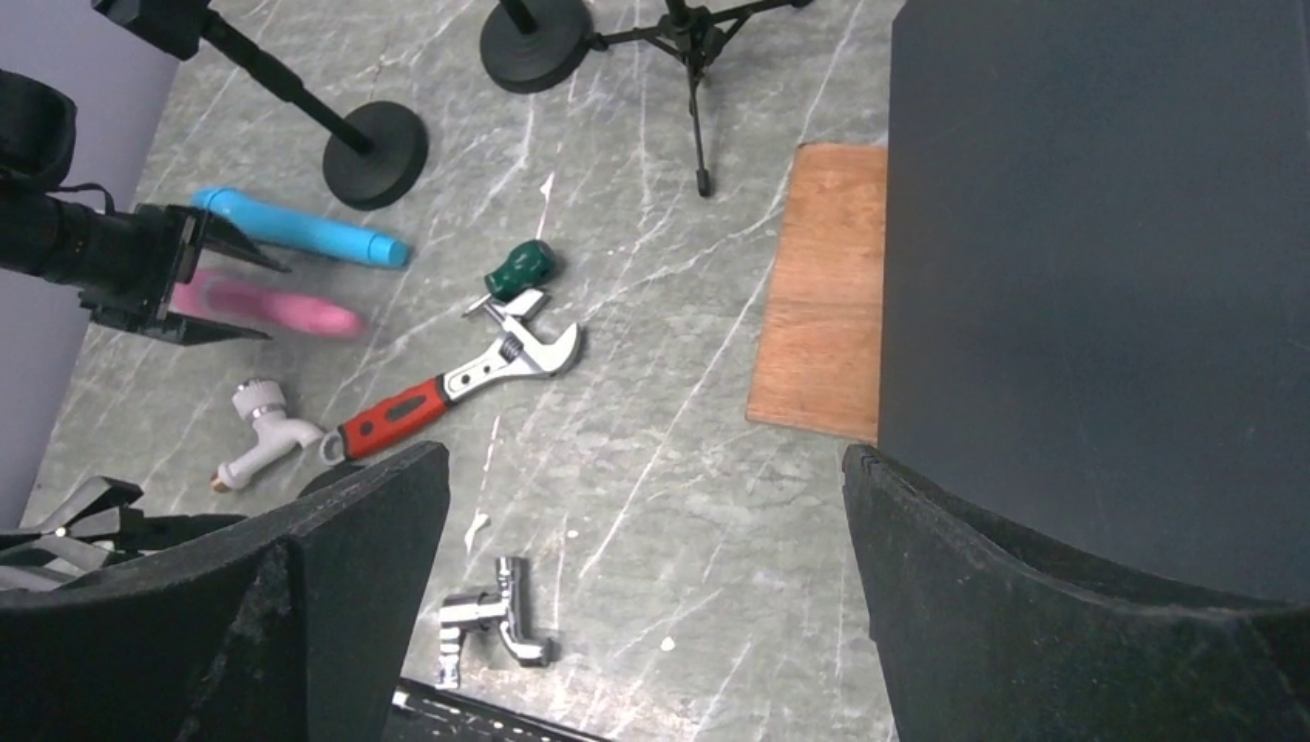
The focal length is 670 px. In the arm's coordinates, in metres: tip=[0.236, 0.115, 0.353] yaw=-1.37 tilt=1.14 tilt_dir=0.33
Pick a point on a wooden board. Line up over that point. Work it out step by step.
Wooden board: at (821, 340)
Going straight down, the gripper lands at: (800, 513)
Gap right in the image ≈ 0.022 m
Gap up in the image ≈ 0.120 m
Image right, in the arm's axes = (cos(yaw), sin(yaw)) = (cos(-1.37), sin(-1.37)) = (0.199, -0.980)
Image up, in the arm's axes = (-sin(yaw), cos(yaw)) = (0.980, 0.199)
Move = gap right · image right + gap up · image up = 0.022 · (0.199, -0.980) + 0.120 · (0.980, 0.199) = (0.122, 0.002) m
Target = tip + move = (0.236, 0.115) + (0.122, 0.002) = (0.358, 0.117) m
Length of the move = √(0.122² + 0.002²) = 0.122 m
Lined up before moving (within 0.02 m)? 0.122 ≥ 0.02, so no
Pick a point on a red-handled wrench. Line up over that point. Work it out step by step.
Red-handled wrench: at (521, 356)
Going straight down, the gripper lands at: (800, 513)
Gap right in the image ≈ -0.213 m
Gap up in the image ≈ 0.125 m
Image right, in the arm's axes = (cos(yaw), sin(yaw)) = (cos(-1.37), sin(-1.37)) = (0.199, -0.980)
Image up, in the arm's axes = (-sin(yaw), cos(yaw)) = (0.980, 0.199)
Move = gap right · image right + gap up · image up = -0.213 · (0.199, -0.980) + 0.125 · (0.980, 0.199) = (0.080, 0.234) m
Target = tip + move = (0.236, 0.115) + (0.080, 0.234) = (0.316, 0.349) m
Length of the move = √(0.080² + 0.234²) = 0.247 m
Lined up before moving (within 0.02 m)? 0.247 ≥ 0.02, so no
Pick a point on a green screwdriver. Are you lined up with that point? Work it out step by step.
Green screwdriver: at (526, 271)
Going straight down, the gripper lands at: (800, 513)
Gap right in the image ≈ -0.206 m
Gap up in the image ≈ 0.193 m
Image right, in the arm's axes = (cos(yaw), sin(yaw)) = (cos(-1.37), sin(-1.37)) = (0.199, -0.980)
Image up, in the arm's axes = (-sin(yaw), cos(yaw)) = (0.980, 0.199)
Move = gap right · image right + gap up · image up = -0.206 · (0.199, -0.980) + 0.193 · (0.980, 0.199) = (0.148, 0.240) m
Target = tip + move = (0.236, 0.115) + (0.148, 0.240) = (0.384, 0.355) m
Length of the move = √(0.148² + 0.240²) = 0.282 m
Lined up (within 0.02 m)? 0.282 ≥ 0.02, so no
